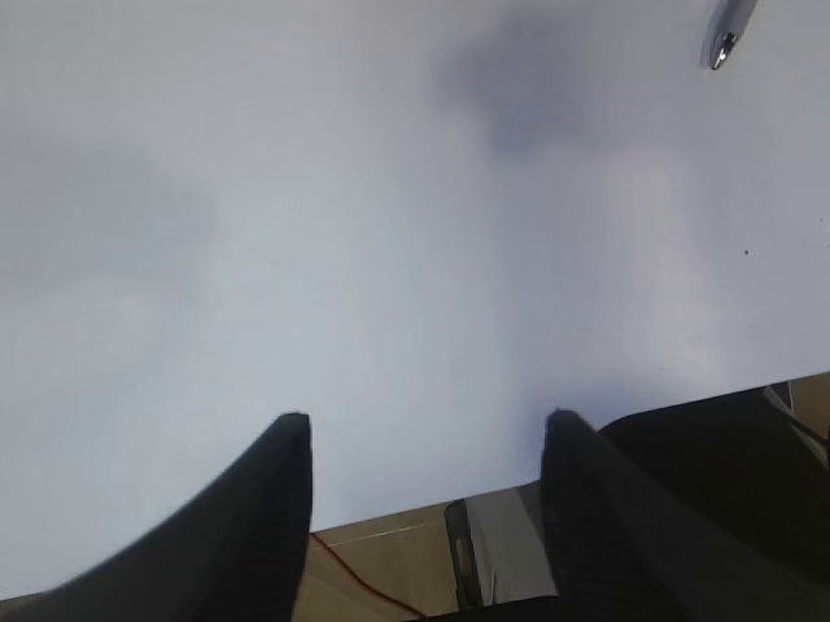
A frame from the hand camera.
The lateral correction needed for the pen is to the right.
For the fingertips to be even with the pen, the arm must advance 9.0 inches.
In the camera picture, the jaws need to travel toward the pen by going up.
